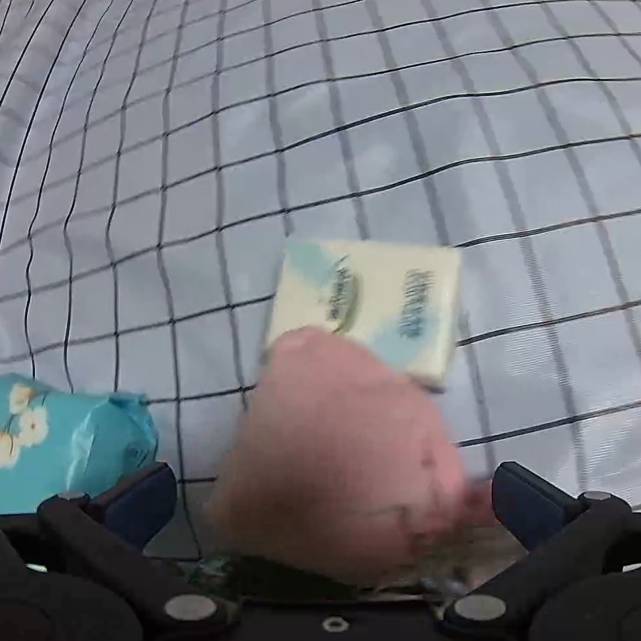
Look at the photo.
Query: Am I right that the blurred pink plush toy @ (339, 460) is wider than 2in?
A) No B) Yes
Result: B)
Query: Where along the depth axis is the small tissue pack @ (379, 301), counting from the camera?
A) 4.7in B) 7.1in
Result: B)
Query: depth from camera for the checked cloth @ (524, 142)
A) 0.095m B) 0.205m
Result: B)
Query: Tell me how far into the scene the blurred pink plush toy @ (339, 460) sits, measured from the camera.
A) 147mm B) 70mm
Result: A)
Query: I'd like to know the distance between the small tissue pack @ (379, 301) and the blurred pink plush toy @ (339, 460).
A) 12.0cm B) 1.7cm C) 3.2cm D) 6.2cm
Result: D)
